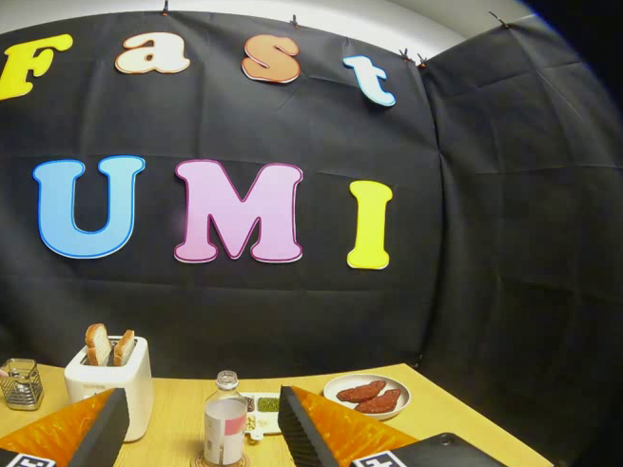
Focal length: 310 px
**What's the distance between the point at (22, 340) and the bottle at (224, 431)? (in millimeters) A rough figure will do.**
671 mm

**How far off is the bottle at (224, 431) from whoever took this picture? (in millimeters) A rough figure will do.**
330 mm

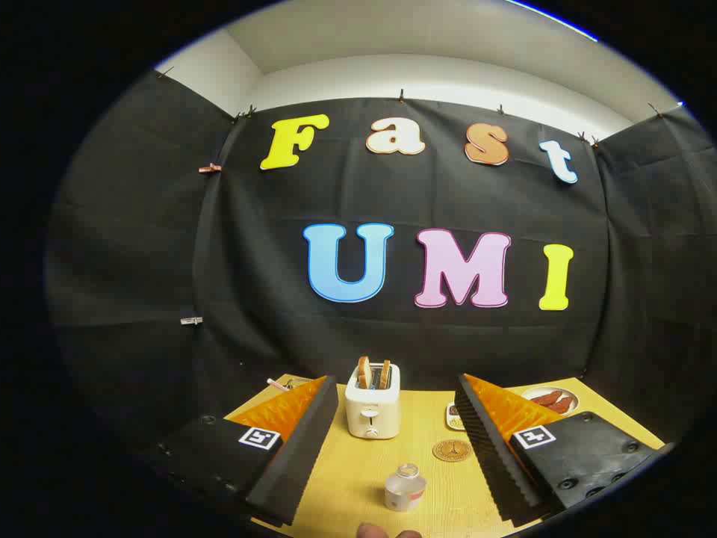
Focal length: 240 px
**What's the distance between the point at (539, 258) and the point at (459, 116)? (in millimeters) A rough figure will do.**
799 mm

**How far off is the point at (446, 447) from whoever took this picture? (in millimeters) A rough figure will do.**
386 mm

